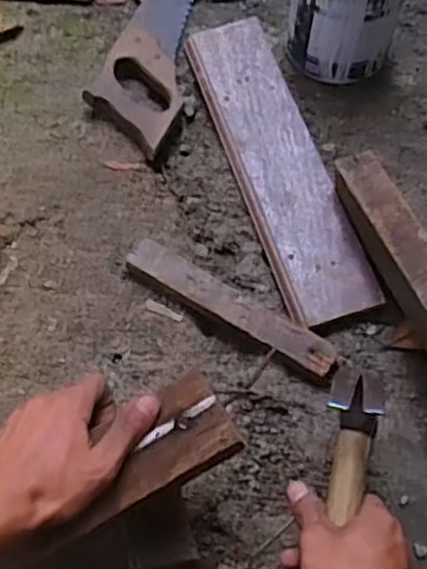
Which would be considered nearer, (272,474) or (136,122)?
(272,474)

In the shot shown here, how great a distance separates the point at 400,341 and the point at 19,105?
455mm

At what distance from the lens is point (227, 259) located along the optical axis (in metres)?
0.689

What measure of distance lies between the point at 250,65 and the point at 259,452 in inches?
15.73

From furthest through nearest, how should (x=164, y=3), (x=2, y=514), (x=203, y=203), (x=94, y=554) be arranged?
(x=164, y=3)
(x=203, y=203)
(x=94, y=554)
(x=2, y=514)

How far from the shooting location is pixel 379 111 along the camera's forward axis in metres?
0.739

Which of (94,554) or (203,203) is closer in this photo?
(94,554)

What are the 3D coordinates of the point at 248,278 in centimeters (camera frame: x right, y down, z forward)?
(3.3, -0.6, 67.2)

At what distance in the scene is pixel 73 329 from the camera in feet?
2.102

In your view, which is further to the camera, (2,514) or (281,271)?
(281,271)

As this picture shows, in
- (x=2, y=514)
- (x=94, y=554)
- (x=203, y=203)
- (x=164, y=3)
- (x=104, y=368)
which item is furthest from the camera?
(x=164, y=3)

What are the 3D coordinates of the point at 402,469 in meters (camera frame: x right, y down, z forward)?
(0.158, 0.155, 0.593)

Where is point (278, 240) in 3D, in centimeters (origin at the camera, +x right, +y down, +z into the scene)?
(6.1, -4.2, 67.1)

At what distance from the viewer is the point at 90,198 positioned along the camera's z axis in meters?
0.696

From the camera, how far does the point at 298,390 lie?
62.0 centimetres

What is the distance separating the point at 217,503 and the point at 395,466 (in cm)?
15.2

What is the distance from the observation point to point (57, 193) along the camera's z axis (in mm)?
697

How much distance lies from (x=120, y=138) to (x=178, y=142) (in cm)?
6.4

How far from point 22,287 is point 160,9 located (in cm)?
35.4

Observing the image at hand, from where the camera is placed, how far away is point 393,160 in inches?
28.33

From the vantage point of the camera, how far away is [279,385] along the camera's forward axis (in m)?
0.621

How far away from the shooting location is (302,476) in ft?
1.969

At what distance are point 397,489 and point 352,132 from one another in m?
0.356
